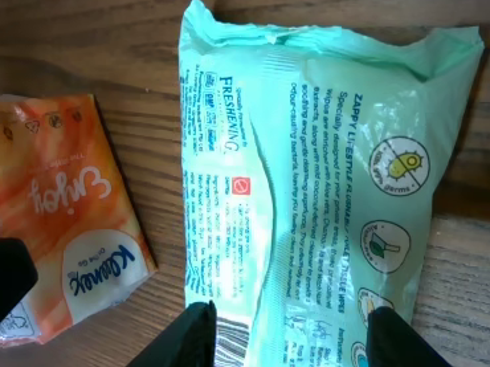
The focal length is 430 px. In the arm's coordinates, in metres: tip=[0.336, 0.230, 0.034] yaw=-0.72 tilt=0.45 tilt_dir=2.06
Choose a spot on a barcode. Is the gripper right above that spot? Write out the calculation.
Barcode: pixel (233, 330)
Spot straight below the gripper: (326, 283)
Gap right in the image ≈ -0.033 m
Gap up in the image ≈ -0.028 m
Image right, in the arm's axes = (cos(yaw), sin(yaw)) = (cos(-0.72), sin(-0.72)) = (0.752, -0.659)
Image up, in the arm's axes = (-sin(yaw), cos(yaw)) = (0.659, 0.752)
Move = gap right × image right + gap up × image up = -0.033 × (0.752, -0.659) + (-0.028) × (0.659, 0.752) = (-0.043, 0.001) m
Target = tip + move = (0.336, 0.230) + (-0.043, 0.001) = (0.293, 0.231) m
Distance to move = √((-0.043)² + 0.001²) = 0.043 m
Lined up (within 0.02 m)? 0.043 ≥ 0.02, so no
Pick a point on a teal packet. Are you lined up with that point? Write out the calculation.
Teal packet: pixel (323, 109)
Spot straight below the gripper: (326, 283)
Gap right in the image ≈ 0.000 m
Gap up in the image ≈ 0.047 m
Image right, in the arm's axes = (cos(yaw), sin(yaw)) = (cos(-0.72), sin(-0.72)) = (0.752, -0.659)
Image up, in the arm's axes = (-sin(yaw), cos(yaw)) = (0.659, 0.752)
Move = gap right × image right + gap up × image up = 0.000 × (0.752, -0.659) + 0.047 × (0.659, 0.752) = (0.031, 0.035) m
Target = tip + move = (0.336, 0.230) + (0.031, 0.035) = (0.367, 0.265) m
Distance to move = √(0.031² + 0.035²) = 0.047 m
Lined up (within 0.02 m)? 0.047 ≥ 0.02, so no
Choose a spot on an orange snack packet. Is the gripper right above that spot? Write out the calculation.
Orange snack packet: pixel (15, 158)
Spot straight below the gripper: (326, 283)
Gap right in the image ≈ -0.100 m
Gap up in the image ≈ 0.026 m
Image right, in the arm's axes = (cos(yaw), sin(yaw)) = (cos(-0.72), sin(-0.72)) = (0.752, -0.659)
Image up, in the arm's axes = (-sin(yaw), cos(yaw)) = (0.659, 0.752)
Move = gap right × image right + gap up × image up = -0.100 × (0.752, -0.659) + 0.026 × (0.659, 0.752) = (-0.058, 0.085) m
Target = tip + move = (0.336, 0.230) + (-0.058, 0.085) = (0.278, 0.315) m
Distance to move = √((-0.058)² + 0.085²) = 0.103 m
Lined up (within 0.02 m)? 0.103 ≥ 0.02, so no
